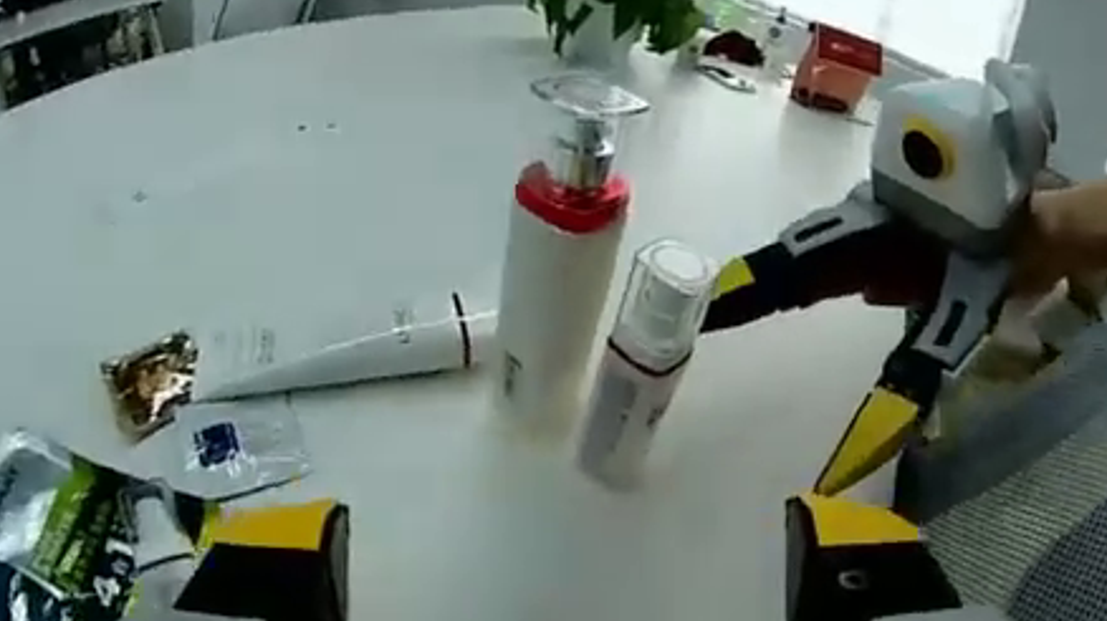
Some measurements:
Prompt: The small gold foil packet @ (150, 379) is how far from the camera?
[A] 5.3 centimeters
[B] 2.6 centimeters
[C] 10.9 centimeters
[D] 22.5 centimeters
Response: [D]

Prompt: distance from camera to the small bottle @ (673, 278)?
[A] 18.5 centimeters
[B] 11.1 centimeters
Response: [A]

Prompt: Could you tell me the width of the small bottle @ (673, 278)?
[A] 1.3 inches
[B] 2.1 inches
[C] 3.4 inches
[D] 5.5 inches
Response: [A]

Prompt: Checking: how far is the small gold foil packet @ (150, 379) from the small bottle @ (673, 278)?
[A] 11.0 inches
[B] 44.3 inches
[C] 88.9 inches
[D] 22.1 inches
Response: [A]

